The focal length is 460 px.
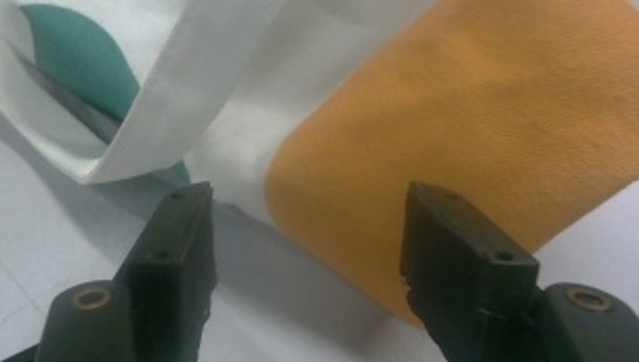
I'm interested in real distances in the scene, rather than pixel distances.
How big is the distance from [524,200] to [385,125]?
0.126ft

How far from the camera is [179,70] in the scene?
5.06 inches

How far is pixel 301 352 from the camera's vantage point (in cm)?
15.6

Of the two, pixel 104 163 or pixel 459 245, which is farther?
pixel 104 163

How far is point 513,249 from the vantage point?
77mm

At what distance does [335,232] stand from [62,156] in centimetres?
11.9

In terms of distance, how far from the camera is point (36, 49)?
175 mm

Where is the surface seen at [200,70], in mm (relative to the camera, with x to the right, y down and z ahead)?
(-35, -32, 131)

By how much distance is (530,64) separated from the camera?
0.114 metres

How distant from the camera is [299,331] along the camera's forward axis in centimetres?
16.1

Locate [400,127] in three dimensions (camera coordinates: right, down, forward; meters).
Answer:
(0.021, -0.014, 0.123)

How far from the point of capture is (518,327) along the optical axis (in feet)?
0.244

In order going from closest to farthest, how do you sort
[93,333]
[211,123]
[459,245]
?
[93,333]
[459,245]
[211,123]

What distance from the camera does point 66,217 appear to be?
0.586 feet

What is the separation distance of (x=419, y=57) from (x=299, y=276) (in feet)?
0.305

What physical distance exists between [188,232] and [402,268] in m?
0.047

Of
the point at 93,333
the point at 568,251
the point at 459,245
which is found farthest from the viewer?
the point at 568,251

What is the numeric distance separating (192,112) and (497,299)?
0.336 feet

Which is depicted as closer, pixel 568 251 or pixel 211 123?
pixel 211 123

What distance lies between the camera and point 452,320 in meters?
0.082

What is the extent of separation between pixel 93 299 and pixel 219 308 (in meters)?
0.101

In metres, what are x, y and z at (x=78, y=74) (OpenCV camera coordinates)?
(-0.093, -0.041, 0.168)
